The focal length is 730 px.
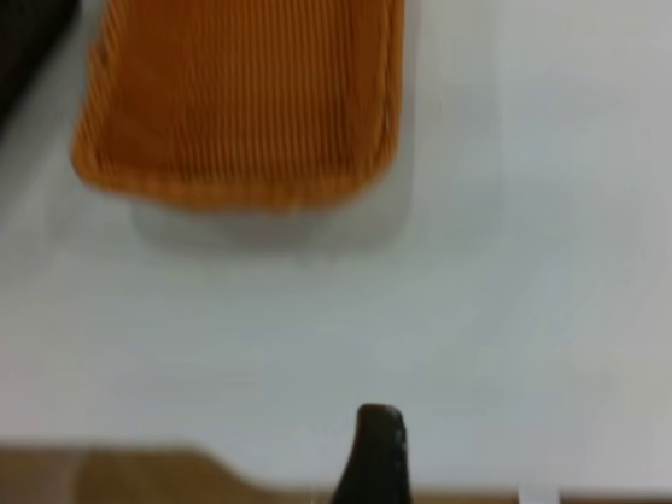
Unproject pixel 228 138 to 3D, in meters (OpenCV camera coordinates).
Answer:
(-0.076, -0.081, 0.517)

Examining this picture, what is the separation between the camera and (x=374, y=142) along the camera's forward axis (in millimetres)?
417

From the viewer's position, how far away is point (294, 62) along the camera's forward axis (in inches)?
20.99

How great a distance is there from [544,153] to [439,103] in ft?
0.259

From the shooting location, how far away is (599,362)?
44.1cm

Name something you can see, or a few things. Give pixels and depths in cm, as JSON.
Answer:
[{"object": "brown basket", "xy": [245, 80], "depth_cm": 53.2}]

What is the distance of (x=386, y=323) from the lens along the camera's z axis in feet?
1.514

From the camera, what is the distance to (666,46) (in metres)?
0.512

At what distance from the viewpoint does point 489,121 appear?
504 millimetres

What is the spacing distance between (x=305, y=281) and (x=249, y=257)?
4.2cm

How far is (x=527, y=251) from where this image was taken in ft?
1.538

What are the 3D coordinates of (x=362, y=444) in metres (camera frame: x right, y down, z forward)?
(0.004, 0.028, 0.108)

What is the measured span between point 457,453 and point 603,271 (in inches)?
5.66

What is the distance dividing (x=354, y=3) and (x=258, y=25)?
72 millimetres

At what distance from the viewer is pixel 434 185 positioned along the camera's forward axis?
1.612 ft
